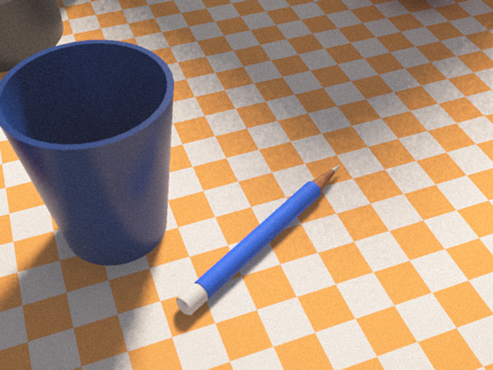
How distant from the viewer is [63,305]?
0.968 feet

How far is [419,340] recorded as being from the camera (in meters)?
0.282

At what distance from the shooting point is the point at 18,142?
24.6 centimetres

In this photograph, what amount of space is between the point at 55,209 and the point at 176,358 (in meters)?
0.086

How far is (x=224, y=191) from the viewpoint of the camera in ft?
1.137

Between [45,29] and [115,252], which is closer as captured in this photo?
[115,252]

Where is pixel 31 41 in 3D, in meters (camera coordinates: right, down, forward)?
(-0.147, -0.098, 0.425)

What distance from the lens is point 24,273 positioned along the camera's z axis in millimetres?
308

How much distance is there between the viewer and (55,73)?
0.292 metres

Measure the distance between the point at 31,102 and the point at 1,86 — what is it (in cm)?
2.1

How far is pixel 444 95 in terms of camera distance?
0.406 meters

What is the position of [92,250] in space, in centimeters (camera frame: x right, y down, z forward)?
(-7.5, 3.1, 30.0)

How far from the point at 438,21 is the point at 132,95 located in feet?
0.891

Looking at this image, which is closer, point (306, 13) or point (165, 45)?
point (165, 45)

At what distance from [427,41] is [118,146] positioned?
0.288 metres

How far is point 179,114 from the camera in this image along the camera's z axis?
0.393 m

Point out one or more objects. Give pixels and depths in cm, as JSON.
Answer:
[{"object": "cup", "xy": [107, 175], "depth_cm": 25.5}]

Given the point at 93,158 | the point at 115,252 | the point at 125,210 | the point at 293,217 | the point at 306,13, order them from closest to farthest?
the point at 93,158 < the point at 125,210 < the point at 115,252 < the point at 293,217 < the point at 306,13
